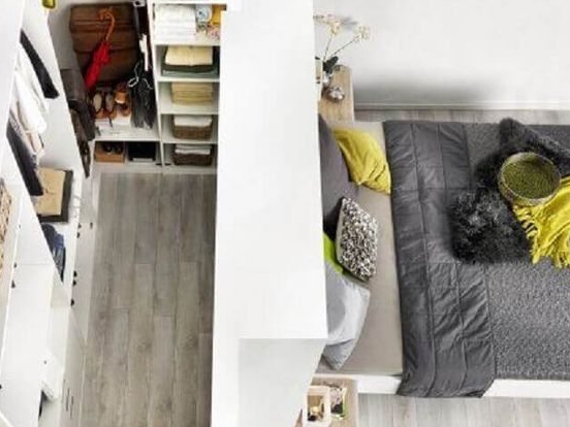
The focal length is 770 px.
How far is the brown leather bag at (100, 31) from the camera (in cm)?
312.9
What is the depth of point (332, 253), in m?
3.041
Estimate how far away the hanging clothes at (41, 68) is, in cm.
267.4
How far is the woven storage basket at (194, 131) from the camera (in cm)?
354.5
